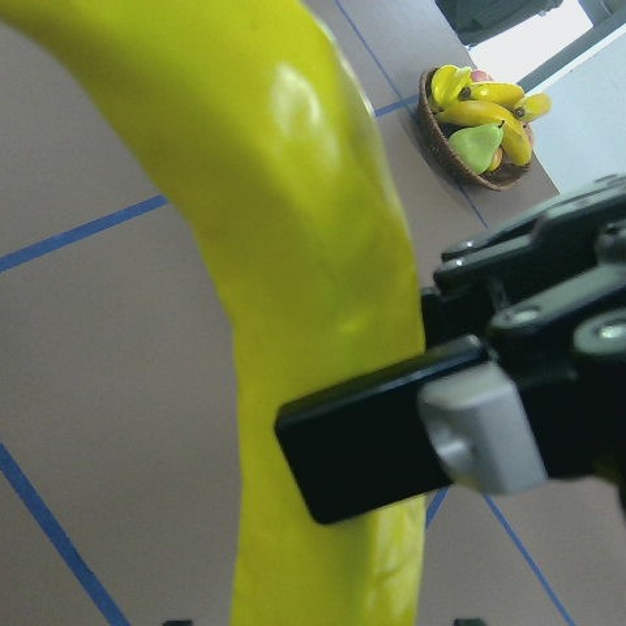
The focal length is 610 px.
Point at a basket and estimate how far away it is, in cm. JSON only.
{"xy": [506, 175], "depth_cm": 101.5}
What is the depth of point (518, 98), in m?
0.96
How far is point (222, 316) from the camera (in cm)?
53.6
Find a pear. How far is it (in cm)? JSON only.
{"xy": [474, 144], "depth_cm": 91.8}
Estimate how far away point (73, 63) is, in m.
0.10
